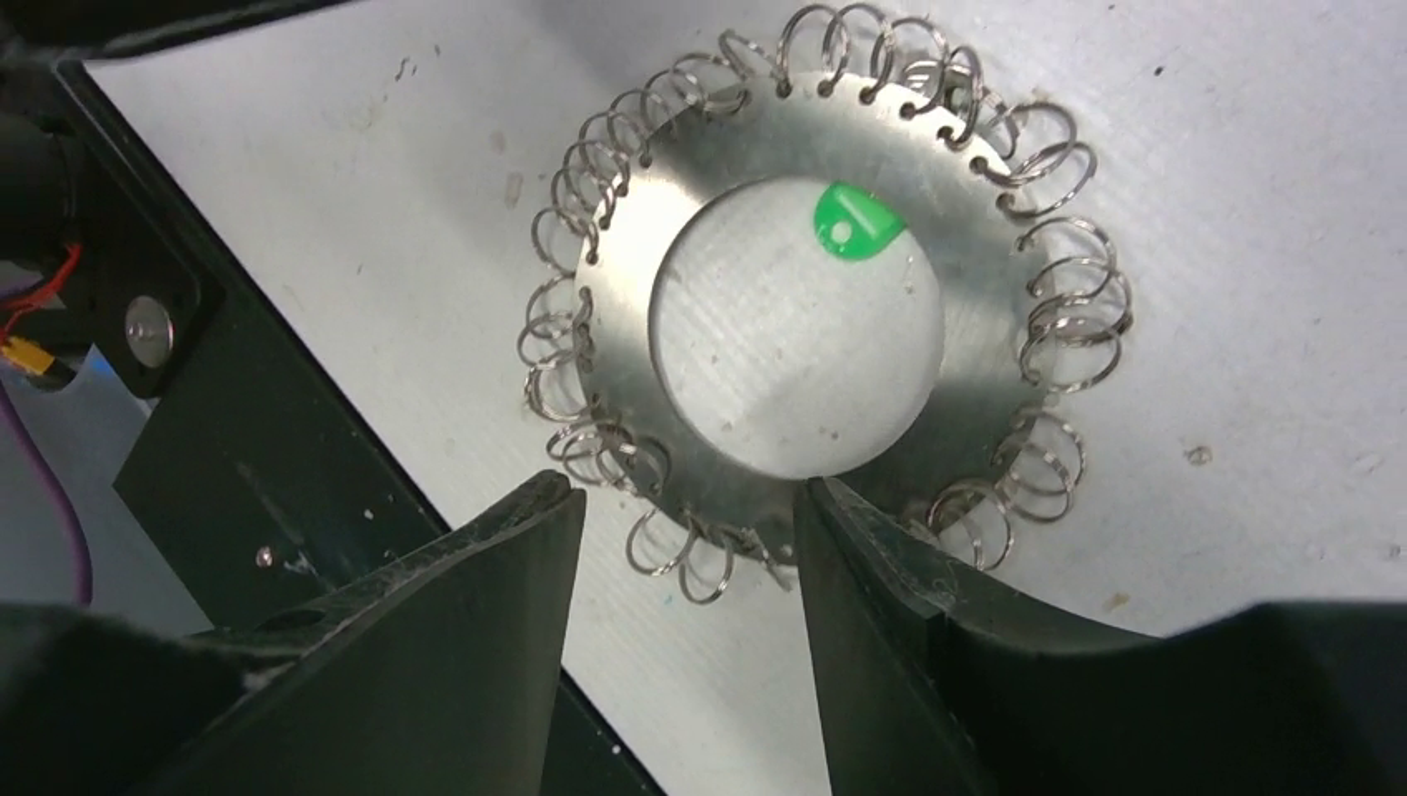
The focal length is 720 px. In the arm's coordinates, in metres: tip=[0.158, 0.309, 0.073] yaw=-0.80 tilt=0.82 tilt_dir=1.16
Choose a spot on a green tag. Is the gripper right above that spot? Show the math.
Green tag: pixel (856, 224)
Spot straight below the gripper: (776, 429)
Gap right in the image ≈ 0.022 m
Gap up in the image ≈ 0.059 m
Image right, in the arm's axes = (cos(yaw), sin(yaw)) = (cos(-0.80), sin(-0.80)) = (0.697, -0.717)
Image up, in the arm's axes = (-sin(yaw), cos(yaw)) = (0.717, 0.697)
Move = gap right · image right + gap up · image up = 0.022 · (0.697, -0.717) + 0.059 · (0.717, 0.697) = (0.058, 0.025) m
New position = tip + move = (0.158, 0.309) + (0.058, 0.025) = (0.216, 0.334) m
Length of the move = √(0.058² + 0.025²) = 0.063 m
Lined up (within 0.02 m)? 0.063 ≥ 0.02, so no
